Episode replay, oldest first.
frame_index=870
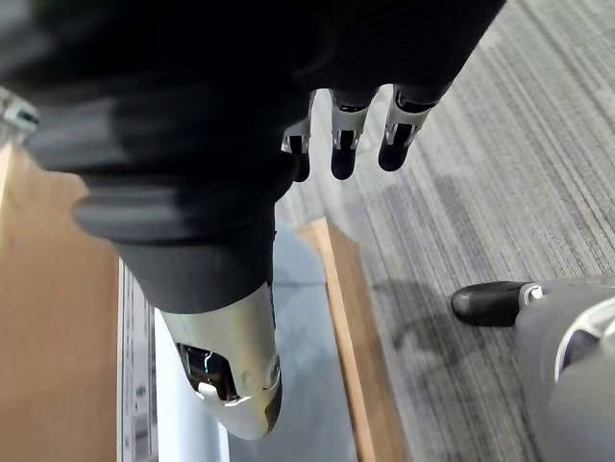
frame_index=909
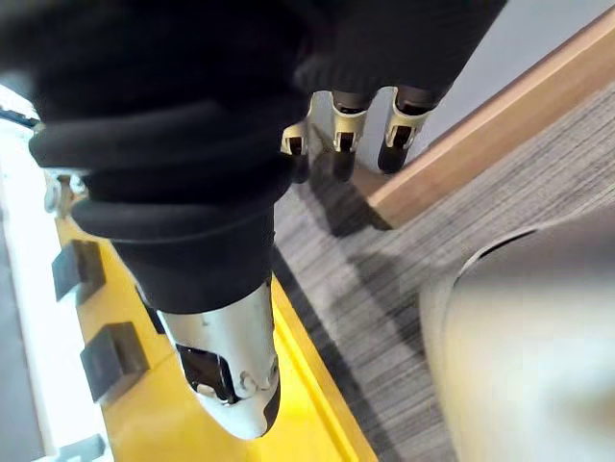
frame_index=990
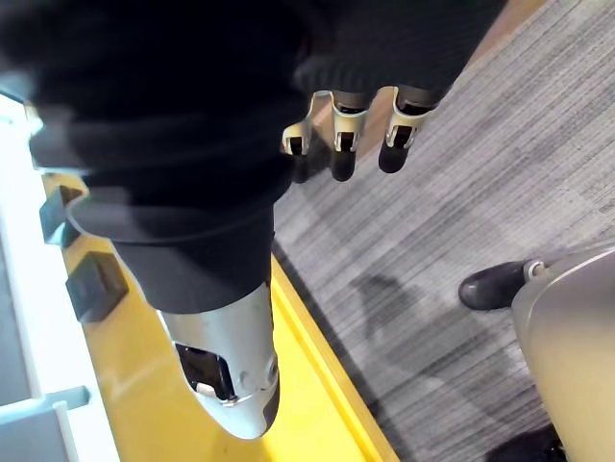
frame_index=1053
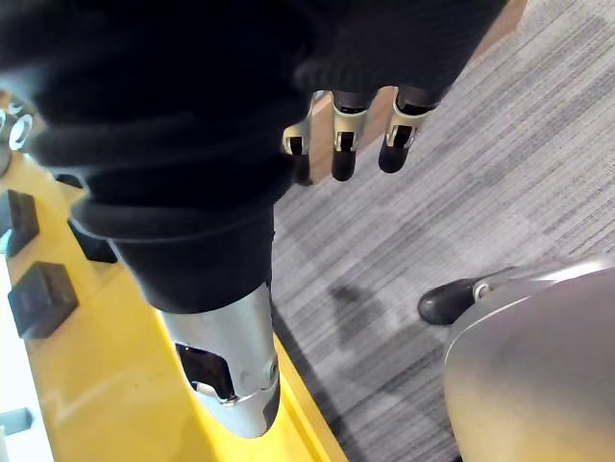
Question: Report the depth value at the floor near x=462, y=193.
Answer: around 22.3 in

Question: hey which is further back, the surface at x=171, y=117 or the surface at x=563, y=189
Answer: the surface at x=563, y=189

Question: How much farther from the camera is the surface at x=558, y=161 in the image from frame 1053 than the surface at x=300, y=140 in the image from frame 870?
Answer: 14.2 in

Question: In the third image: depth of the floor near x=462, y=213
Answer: around 21.8 in

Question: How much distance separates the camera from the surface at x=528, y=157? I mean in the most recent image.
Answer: around 21.1 in

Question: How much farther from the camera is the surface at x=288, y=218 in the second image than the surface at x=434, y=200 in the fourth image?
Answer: 4.3 in

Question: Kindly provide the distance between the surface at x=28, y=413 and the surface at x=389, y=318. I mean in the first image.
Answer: around 21.3 in

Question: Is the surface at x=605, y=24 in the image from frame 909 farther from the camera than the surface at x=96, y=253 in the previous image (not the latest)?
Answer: no

